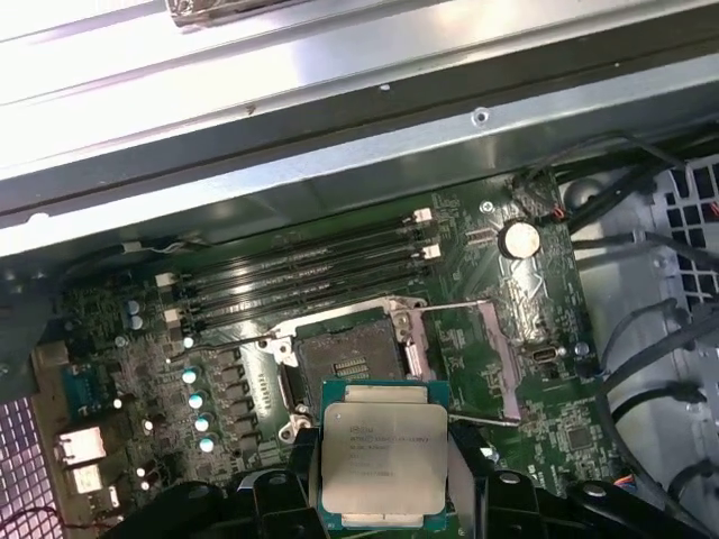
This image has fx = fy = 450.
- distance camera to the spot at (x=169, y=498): 0.103 metres
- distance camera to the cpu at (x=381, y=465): 0.151 metres
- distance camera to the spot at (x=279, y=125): 0.111 metres
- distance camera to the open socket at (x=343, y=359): 0.261 metres
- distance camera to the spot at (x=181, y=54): 0.283 metres
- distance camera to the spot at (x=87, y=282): 0.265 metres
